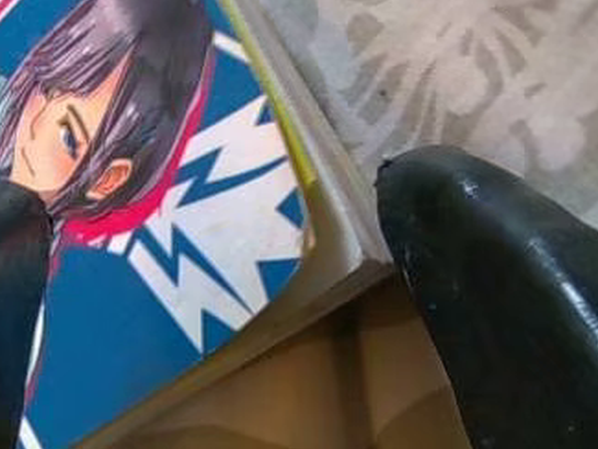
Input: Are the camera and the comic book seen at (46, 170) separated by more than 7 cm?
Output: yes
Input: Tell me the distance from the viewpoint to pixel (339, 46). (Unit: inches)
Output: 4.4 in
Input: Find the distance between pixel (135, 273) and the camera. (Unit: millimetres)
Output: 109 mm
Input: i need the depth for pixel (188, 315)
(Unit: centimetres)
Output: 10.2 cm
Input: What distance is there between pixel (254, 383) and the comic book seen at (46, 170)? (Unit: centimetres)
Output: 5.3 cm
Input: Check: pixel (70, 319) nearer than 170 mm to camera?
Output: yes
